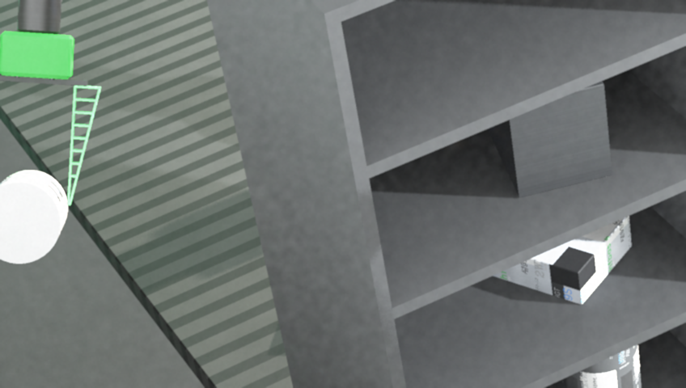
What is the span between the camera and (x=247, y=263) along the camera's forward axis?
7.519 feet

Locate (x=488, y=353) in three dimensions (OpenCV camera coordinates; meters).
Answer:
(0.130, 0.143, 1.880)

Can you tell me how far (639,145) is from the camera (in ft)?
6.062

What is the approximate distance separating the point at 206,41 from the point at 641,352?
83.7 centimetres

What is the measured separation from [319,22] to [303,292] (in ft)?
1.388

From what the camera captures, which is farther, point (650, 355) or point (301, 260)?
point (650, 355)

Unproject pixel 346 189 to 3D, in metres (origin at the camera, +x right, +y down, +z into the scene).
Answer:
(0.003, -0.004, 1.666)

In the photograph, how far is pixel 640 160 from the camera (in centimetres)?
183.0

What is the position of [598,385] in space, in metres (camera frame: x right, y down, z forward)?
(0.240, 0.181, 1.968)

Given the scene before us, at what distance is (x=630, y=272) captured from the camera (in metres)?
1.940

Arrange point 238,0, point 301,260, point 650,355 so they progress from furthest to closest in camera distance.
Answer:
point 650,355 > point 301,260 > point 238,0

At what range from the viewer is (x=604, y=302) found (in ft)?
6.269

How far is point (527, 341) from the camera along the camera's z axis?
6.183 feet

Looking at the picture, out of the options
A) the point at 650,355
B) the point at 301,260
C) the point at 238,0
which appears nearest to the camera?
the point at 238,0

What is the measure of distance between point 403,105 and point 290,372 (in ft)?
1.605

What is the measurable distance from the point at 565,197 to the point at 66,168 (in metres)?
0.860

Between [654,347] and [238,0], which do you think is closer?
[238,0]

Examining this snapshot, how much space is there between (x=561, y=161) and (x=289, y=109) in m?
0.245

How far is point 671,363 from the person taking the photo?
80.63 inches

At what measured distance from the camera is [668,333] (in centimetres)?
208.3

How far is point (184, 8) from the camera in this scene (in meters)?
2.739

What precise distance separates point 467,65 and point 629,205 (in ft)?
0.633
